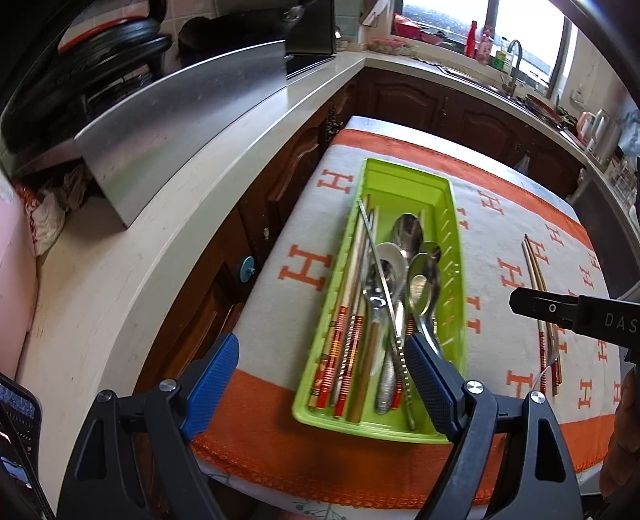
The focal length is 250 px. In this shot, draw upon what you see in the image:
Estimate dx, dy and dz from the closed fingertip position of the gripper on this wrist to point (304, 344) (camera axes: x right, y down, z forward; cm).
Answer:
(-1.2, 2.9, 7.7)

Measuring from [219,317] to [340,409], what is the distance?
0.20 meters

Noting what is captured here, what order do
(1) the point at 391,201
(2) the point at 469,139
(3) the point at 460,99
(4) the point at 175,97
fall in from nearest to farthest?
(4) the point at 175,97, (1) the point at 391,201, (3) the point at 460,99, (2) the point at 469,139

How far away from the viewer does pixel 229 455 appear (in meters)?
0.15

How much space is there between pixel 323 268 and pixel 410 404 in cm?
15.5

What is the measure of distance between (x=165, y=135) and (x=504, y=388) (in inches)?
15.73

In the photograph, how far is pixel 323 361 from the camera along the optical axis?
188 mm

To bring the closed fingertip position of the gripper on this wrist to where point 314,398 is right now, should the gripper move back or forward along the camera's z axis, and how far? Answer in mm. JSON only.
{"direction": "forward", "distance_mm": 41}

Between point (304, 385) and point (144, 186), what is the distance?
0.637 ft

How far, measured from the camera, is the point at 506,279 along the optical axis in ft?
0.82

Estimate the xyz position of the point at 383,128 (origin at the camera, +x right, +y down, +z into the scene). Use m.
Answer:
(0.138, -0.305, 0.451)

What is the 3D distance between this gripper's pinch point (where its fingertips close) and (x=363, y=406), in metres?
0.09

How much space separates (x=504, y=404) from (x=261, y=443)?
0.18 metres

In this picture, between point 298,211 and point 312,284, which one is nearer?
point 312,284

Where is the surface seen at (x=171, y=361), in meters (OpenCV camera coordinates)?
(-0.148, 0.091, 0.203)

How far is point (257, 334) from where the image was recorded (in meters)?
0.21

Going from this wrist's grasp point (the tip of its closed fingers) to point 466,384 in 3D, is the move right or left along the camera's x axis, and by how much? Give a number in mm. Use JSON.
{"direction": "right", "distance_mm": 52}

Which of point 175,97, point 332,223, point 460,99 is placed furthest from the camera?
point 460,99

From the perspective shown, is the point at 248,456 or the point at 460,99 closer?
the point at 248,456

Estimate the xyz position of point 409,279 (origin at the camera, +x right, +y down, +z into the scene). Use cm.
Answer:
(8.3, 0.8, 21.7)

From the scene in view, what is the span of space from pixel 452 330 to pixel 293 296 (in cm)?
14.8

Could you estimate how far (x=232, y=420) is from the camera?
167 mm

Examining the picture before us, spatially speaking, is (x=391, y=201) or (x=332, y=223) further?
(x=391, y=201)

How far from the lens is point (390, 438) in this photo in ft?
0.41

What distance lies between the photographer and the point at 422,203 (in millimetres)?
310

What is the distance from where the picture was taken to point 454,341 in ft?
0.57

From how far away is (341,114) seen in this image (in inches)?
24.43
